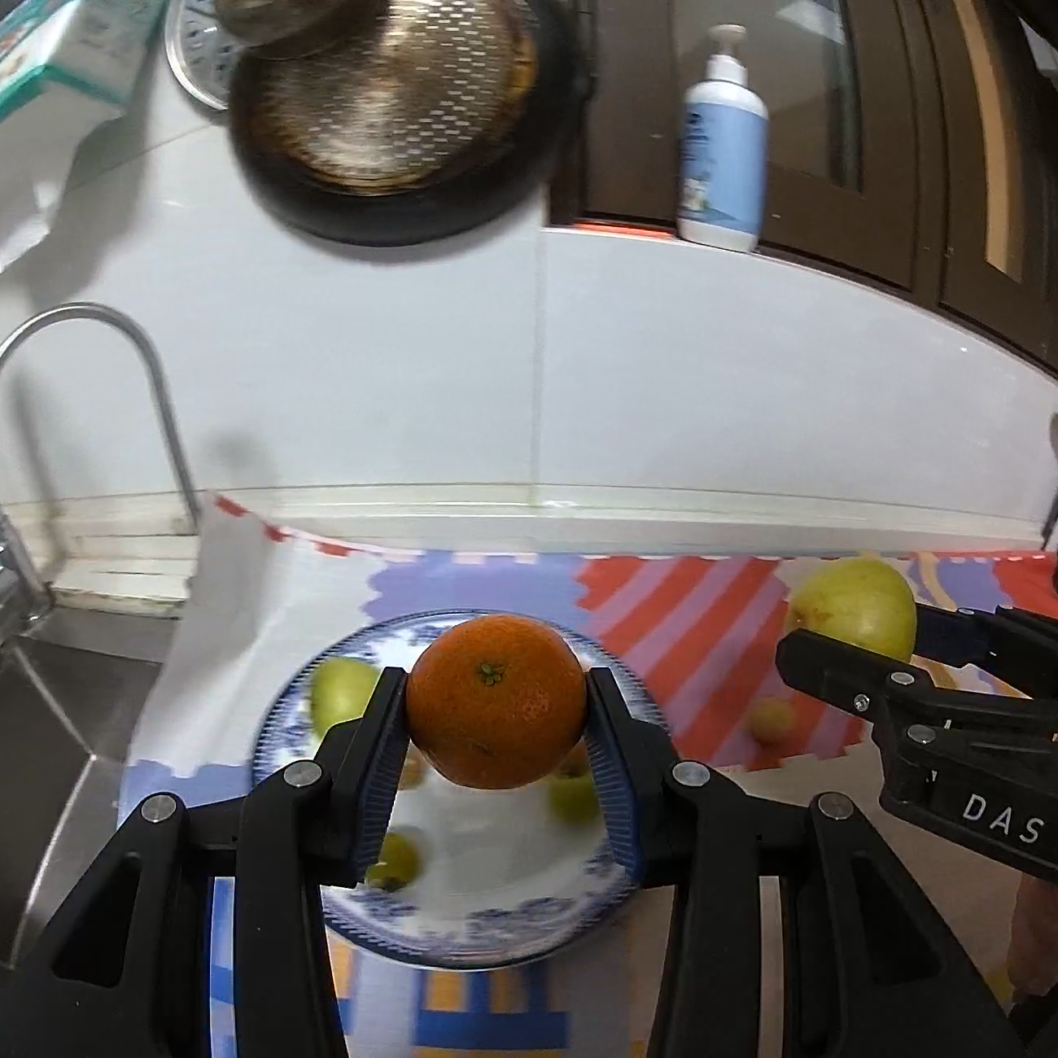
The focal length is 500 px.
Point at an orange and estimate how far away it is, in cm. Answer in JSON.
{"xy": [496, 702], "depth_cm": 9.5}
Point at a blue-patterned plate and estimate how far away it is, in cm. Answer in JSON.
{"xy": [502, 937], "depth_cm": 15.9}
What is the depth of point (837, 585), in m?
0.140
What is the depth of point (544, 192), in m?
0.253
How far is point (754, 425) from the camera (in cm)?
33.5
